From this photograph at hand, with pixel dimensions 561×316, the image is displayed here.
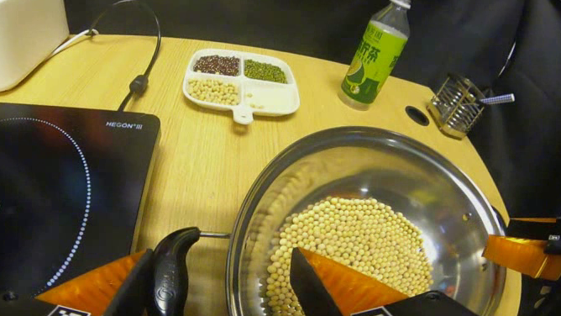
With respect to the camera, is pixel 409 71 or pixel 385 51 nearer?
pixel 385 51

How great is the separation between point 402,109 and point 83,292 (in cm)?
51.6

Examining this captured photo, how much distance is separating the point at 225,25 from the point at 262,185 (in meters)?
0.472

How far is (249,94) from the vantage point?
340mm

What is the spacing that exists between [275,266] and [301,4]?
541 mm

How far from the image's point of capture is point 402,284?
0.204 meters

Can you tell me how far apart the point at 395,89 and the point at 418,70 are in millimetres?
221

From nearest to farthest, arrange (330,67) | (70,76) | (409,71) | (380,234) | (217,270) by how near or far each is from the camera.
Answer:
(217,270), (380,234), (70,76), (330,67), (409,71)

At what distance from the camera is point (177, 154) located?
10.10 inches

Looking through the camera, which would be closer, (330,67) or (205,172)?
(205,172)

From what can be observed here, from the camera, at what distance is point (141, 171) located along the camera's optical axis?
17.8 cm

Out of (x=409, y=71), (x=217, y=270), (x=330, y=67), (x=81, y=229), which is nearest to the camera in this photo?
(x=81, y=229)

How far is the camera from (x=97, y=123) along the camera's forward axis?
0.192m

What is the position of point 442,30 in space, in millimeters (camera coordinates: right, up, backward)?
(447, 359, -541)

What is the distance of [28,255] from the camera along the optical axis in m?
0.101

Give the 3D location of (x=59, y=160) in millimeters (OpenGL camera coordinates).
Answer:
(-167, -5, -155)

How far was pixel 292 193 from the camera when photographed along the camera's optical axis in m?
0.216

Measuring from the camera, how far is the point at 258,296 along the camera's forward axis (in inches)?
6.77

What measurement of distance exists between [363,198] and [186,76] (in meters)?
0.273

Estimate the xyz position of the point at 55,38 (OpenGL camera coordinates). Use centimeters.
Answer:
(-37.1, 23.1, -29.0)

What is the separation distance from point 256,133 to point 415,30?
54.4 centimetres

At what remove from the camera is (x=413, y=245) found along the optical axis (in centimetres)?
23.7

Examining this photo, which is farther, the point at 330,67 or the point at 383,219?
the point at 330,67
